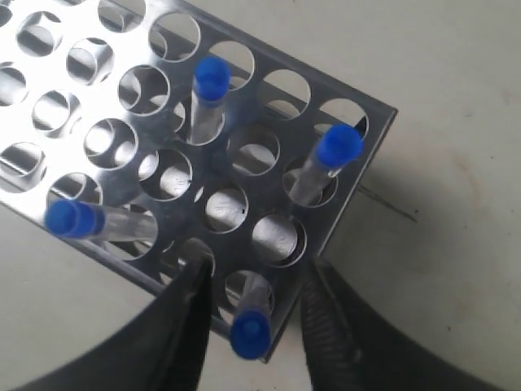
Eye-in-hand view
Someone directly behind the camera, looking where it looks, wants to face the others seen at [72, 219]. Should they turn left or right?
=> left
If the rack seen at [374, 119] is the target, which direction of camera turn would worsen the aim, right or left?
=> left
